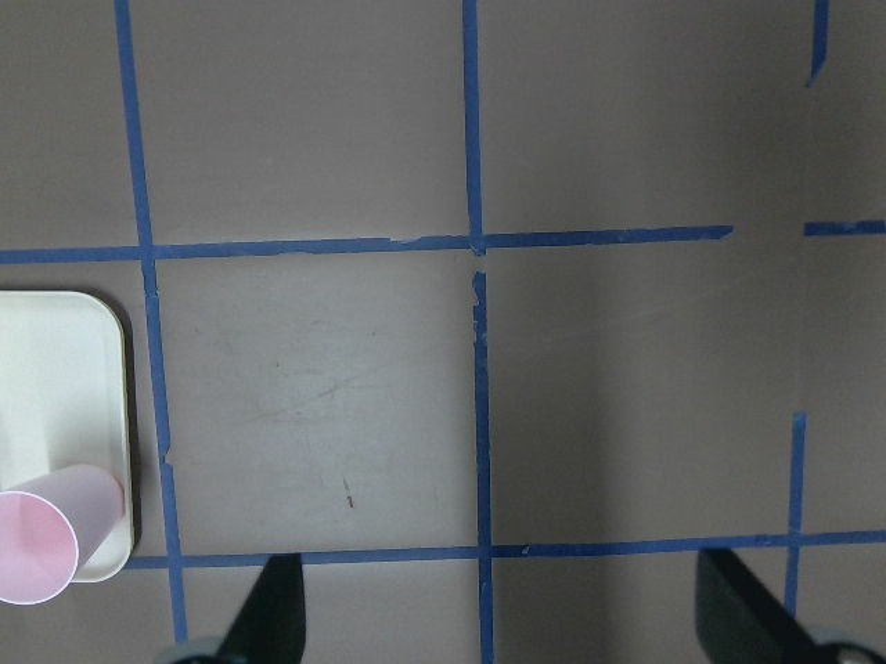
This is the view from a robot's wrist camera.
Input: What's the forward offset of the cup from the fingertips along the tool axis in centimeters? Reply in plain English.
Output: In the pointing direction, the distance still to close between the jaws and the cup is 28.9 centimetres.
Input: Align with the cup: left or right? Reply in plain English.
Output: In the photo, the cup is found to the left of the gripper.
